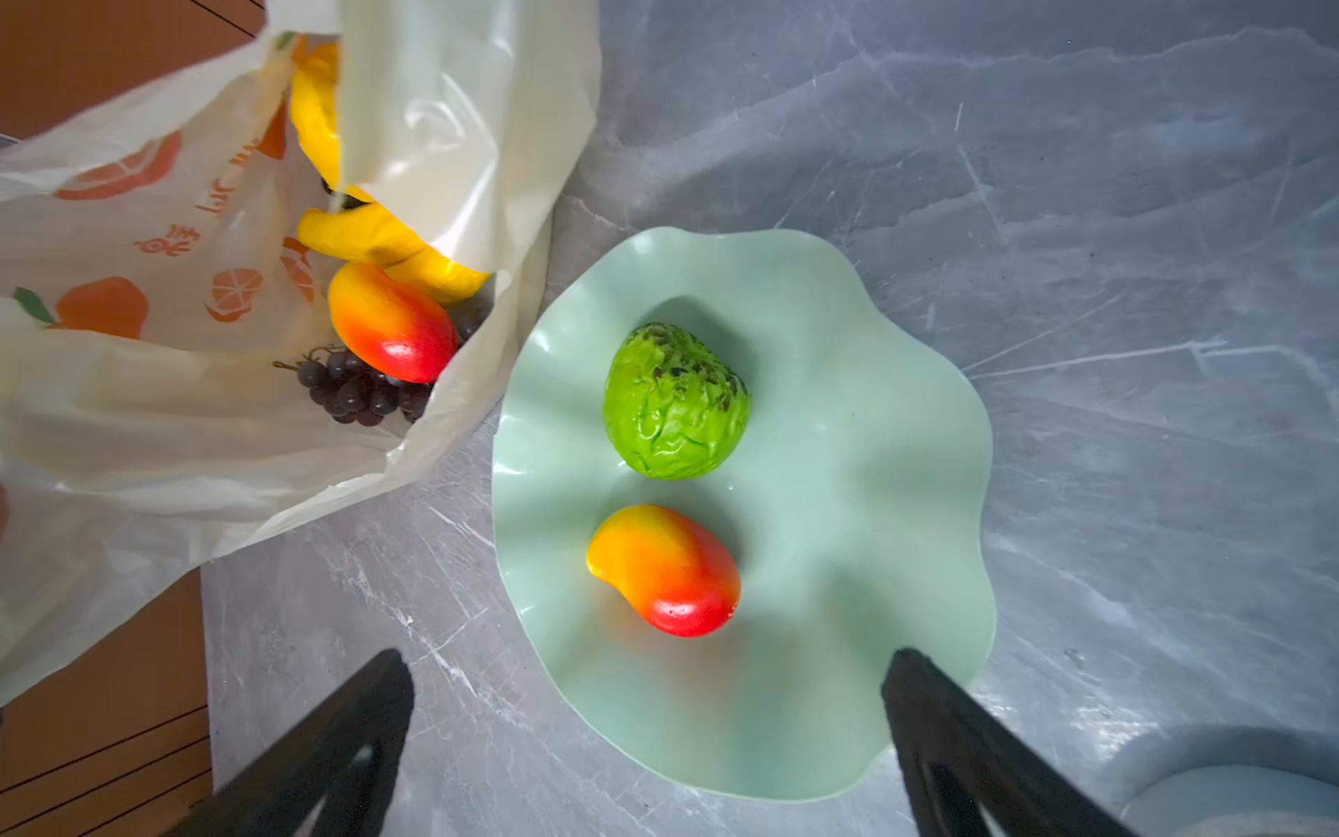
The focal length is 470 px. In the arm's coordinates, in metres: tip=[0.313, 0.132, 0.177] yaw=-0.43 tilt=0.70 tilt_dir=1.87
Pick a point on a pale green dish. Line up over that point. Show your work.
Pale green dish: pixel (839, 503)
Going straight down, the gripper lands at: (805, 523)
Offset right in the picture ~ 0.016 m
Offset up in the picture ~ 0.011 m
Picture right, in the arm's axes = (cos(yaw), sin(yaw)) = (cos(-0.43), sin(-0.43)) = (0.909, -0.417)
Picture up, in the arm's axes = (-sin(yaw), cos(yaw)) = (0.417, 0.909)
Move = offset right * picture right + offset up * picture up = 0.016 * (0.909, -0.417) + 0.011 * (0.417, 0.909) = (0.019, 0.003) m
Target = tip + move = (0.313, 0.132) + (0.019, 0.003) = (0.332, 0.135) m
Distance to move = sqrt(0.019**2 + 0.003**2) = 0.019 m
Lined up to begin with (within 0.02 m)? 0.019 < 0.02, so yes
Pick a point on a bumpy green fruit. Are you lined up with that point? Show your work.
Bumpy green fruit: pixel (676, 399)
Going straight down, the gripper lands at: (805, 523)
Offset right in the picture ~ -0.041 m
Offset up in the picture ~ 0.057 m
Picture right, in the arm's axes = (cos(yaw), sin(yaw)) = (cos(-0.43), sin(-0.43)) = (0.909, -0.417)
Picture up, in the arm's axes = (-sin(yaw), cos(yaw)) = (0.417, 0.909)
Move = offset right * picture right + offset up * picture up = -0.041 * (0.909, -0.417) + 0.057 * (0.417, 0.909) = (-0.014, 0.069) m
Target = tip + move = (0.313, 0.132) + (-0.014, 0.069) = (0.299, 0.201) m
Distance to move = sqrt((-0.014)**2 + 0.069**2) = 0.070 m
Lined up (within 0.02 m)? 0.070 >= 0.02, so no
